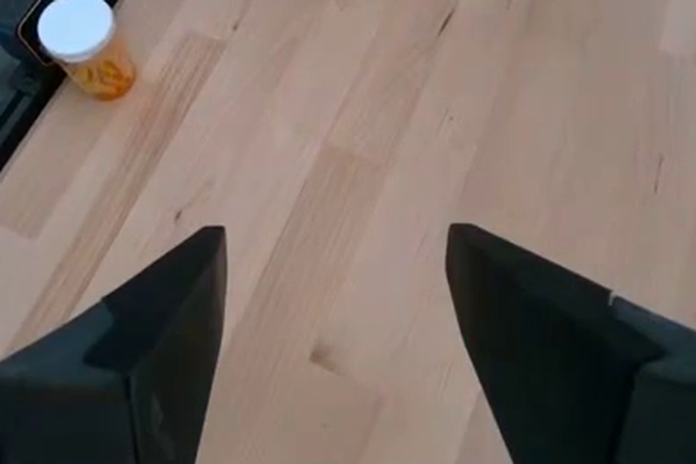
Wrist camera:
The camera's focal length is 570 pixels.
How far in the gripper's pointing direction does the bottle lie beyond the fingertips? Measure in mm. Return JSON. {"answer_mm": 246}
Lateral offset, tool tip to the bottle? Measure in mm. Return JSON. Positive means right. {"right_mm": -138}
